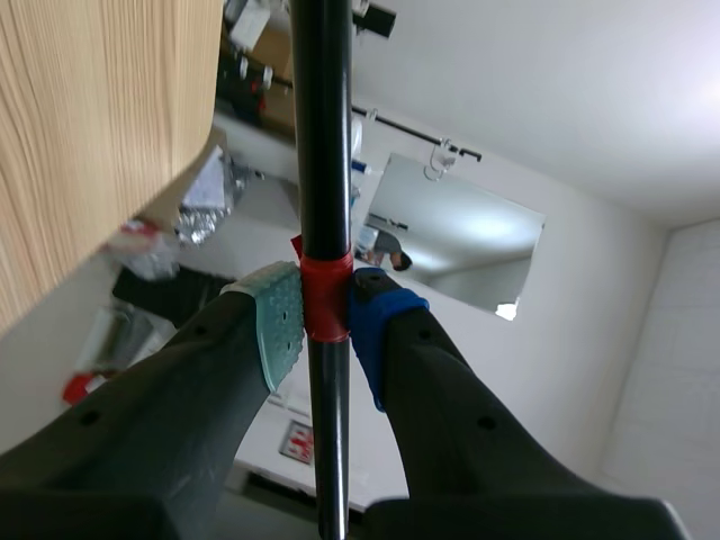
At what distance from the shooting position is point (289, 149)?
2.043m

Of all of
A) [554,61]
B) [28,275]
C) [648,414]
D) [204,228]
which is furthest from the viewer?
[648,414]

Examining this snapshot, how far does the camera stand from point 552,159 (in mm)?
2252

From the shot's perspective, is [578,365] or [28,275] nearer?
[28,275]

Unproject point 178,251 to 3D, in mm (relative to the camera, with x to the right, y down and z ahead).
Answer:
(-786, -67, 1824)

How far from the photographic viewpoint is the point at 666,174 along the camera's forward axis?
2027 mm

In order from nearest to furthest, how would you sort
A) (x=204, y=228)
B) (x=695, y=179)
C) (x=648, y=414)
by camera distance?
(x=204, y=228) → (x=695, y=179) → (x=648, y=414)

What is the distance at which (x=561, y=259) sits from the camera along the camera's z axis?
2434 mm

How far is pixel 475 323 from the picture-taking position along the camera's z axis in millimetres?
2378

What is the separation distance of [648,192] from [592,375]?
100.7 centimetres

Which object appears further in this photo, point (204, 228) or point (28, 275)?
point (204, 228)

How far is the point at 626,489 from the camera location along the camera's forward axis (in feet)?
6.950

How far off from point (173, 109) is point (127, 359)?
1.956m

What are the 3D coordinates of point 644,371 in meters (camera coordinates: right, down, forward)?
(1.458, 0.550, 2.292)

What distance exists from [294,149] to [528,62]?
1057 mm

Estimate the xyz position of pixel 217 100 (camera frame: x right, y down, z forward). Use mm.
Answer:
(-699, -780, 2043)

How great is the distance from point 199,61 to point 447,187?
2.175 m

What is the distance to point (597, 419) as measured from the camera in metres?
2.368

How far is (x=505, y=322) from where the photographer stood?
2386 mm

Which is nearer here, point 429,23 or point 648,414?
point 429,23

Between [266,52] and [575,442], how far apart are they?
2.497 meters

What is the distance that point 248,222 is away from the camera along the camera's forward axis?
2.308 metres

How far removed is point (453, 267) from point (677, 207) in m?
1.193
